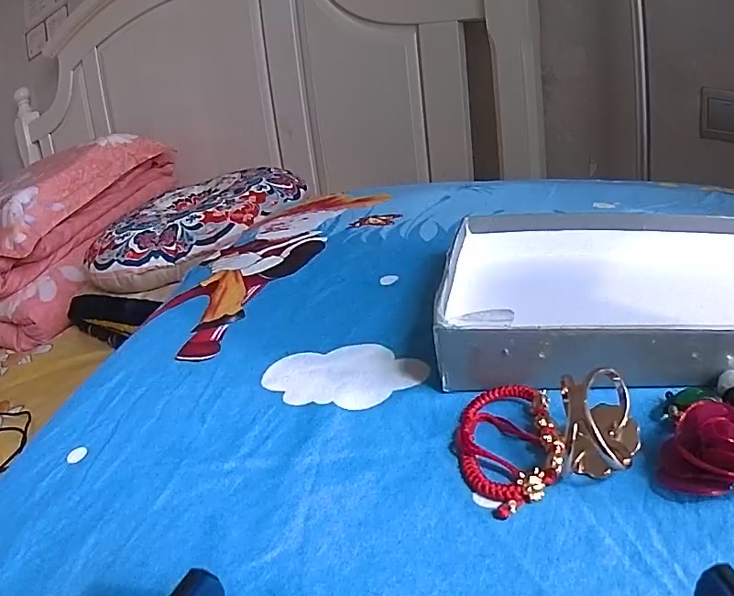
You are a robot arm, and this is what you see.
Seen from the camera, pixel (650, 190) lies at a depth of 52 cm.
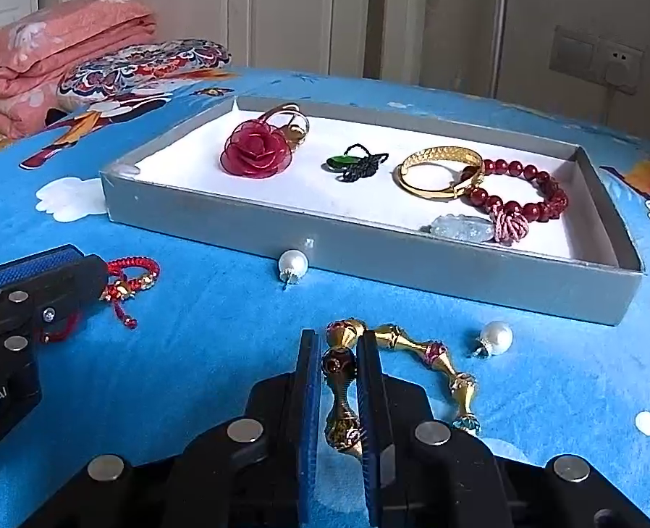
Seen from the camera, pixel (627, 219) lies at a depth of 27 cm.
